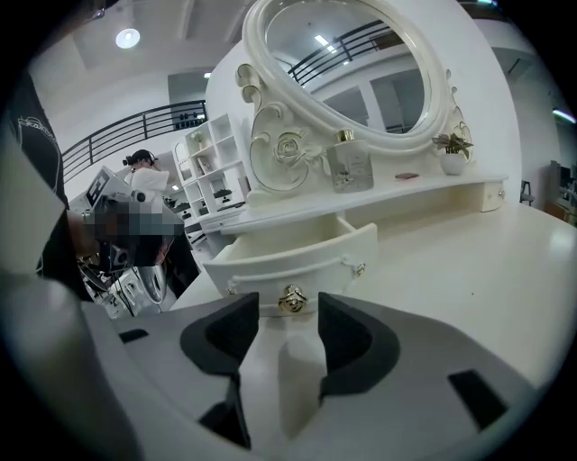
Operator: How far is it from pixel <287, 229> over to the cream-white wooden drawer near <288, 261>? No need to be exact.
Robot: ~8 cm
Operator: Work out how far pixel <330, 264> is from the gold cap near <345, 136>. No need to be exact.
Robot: ~18 cm
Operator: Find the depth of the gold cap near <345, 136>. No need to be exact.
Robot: ~17 cm
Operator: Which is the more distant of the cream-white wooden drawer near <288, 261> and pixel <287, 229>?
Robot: pixel <287, 229>
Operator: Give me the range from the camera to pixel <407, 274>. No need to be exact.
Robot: ~13 cm
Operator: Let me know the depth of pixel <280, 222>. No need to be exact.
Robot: ~16 cm
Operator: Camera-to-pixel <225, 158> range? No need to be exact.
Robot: ~150 cm
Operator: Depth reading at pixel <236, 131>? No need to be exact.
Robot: ~137 cm
